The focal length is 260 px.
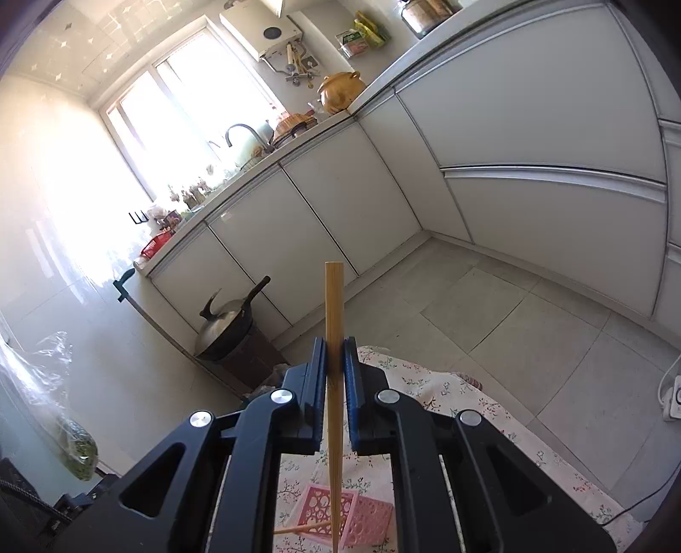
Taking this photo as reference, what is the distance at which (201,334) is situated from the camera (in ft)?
3.032

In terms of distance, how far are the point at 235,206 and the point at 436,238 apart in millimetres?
979

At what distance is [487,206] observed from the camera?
0.684m

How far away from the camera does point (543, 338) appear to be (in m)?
0.526

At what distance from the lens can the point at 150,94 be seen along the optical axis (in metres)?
1.161

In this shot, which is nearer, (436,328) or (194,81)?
(436,328)

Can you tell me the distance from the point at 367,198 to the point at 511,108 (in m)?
0.814

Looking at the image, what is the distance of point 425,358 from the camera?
766 mm

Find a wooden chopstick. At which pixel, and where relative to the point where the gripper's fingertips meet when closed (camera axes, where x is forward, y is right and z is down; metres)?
(334, 383), offset (-0.016, -0.002, 0.010)

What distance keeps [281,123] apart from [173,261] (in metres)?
0.849

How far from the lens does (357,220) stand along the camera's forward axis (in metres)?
1.166

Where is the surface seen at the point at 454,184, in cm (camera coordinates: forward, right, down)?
(76.7, 39.6, -32.1)

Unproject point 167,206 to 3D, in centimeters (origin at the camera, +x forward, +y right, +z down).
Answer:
(141.2, -110.3, -48.7)

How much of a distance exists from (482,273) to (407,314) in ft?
1.110

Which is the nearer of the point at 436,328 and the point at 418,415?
the point at 418,415

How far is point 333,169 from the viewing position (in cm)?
106.6

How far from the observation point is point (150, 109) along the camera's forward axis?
1212 mm

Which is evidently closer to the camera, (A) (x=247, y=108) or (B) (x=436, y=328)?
(B) (x=436, y=328)
